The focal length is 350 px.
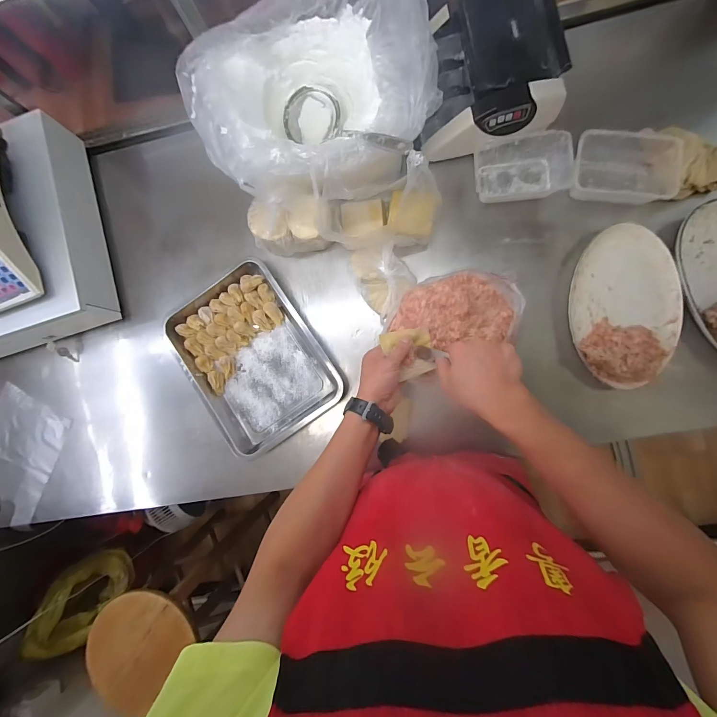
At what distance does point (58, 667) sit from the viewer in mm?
1011

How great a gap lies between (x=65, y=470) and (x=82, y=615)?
26.21 inches

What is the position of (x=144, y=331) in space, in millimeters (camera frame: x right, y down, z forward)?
(-482, -60, 781)

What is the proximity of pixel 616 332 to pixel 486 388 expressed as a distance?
37.2cm

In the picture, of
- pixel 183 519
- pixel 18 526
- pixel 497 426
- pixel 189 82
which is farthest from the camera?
pixel 183 519

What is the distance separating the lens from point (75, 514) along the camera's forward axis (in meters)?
0.773

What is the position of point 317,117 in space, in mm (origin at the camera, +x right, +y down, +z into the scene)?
(-74, -438, 629)

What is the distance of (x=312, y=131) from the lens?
0.642 m

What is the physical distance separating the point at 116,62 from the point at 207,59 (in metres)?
1.503

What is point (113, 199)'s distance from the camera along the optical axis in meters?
0.796

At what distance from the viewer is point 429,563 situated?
0.309 m

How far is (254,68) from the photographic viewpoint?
561 millimetres

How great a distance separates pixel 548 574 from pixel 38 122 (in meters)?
1.058

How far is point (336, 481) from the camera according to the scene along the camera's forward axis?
444 millimetres

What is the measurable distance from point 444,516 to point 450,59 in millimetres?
749

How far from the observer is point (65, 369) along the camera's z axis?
0.747m

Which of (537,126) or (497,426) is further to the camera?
(537,126)

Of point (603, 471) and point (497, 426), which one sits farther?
point (497, 426)

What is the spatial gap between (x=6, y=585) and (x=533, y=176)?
5.135 ft

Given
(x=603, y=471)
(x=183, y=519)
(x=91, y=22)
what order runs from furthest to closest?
(x=91, y=22), (x=183, y=519), (x=603, y=471)

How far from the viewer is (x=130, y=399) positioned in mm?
835

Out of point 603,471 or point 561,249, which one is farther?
point 561,249

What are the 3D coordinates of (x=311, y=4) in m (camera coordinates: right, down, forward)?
(-0.070, -0.535, 0.523)
